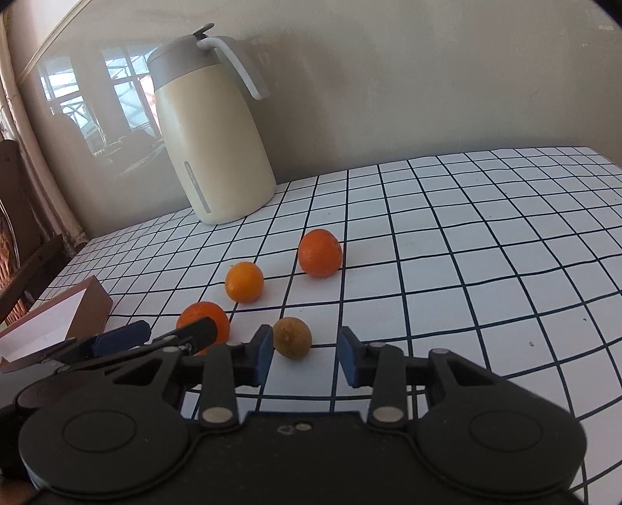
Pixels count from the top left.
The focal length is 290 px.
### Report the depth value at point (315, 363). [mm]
177 millimetres.

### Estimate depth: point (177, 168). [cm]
35.6 centimetres.

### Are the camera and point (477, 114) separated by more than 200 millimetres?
Yes.

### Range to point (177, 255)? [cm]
36.3 centimetres.

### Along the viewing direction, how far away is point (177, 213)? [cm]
50.6 centimetres.

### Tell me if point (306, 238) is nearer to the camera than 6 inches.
No.

